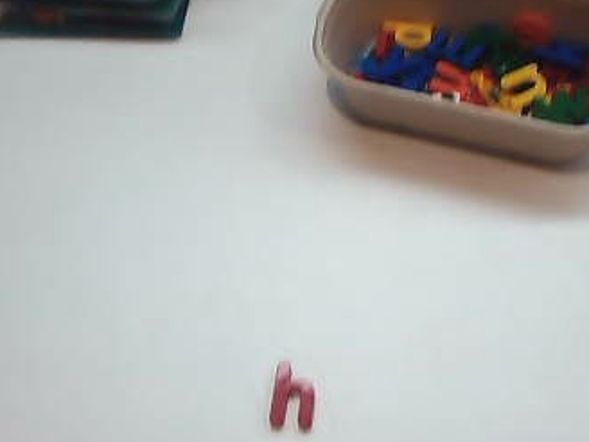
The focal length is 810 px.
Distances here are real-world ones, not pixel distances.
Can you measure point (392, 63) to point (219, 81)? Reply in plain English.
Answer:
Measured in 3D, the distance from point (392, 63) to point (219, 81) is 11.3 cm.
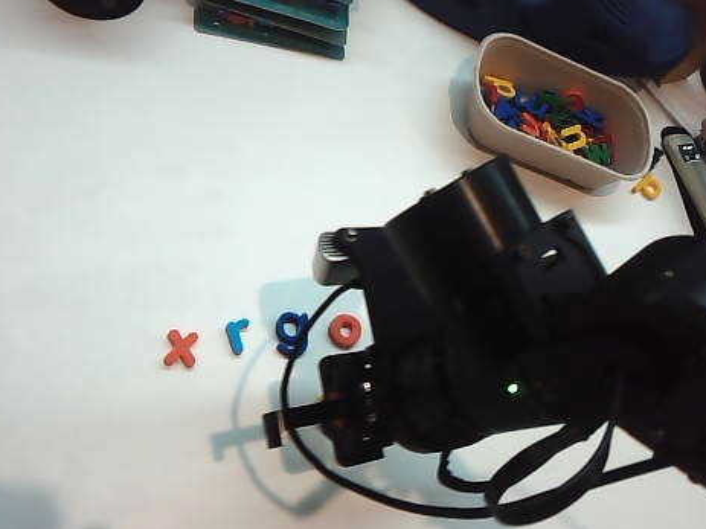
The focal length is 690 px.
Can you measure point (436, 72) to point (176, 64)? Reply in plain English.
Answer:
Measured in 3D, the distance from point (436, 72) to point (176, 64) is 24.1 cm.
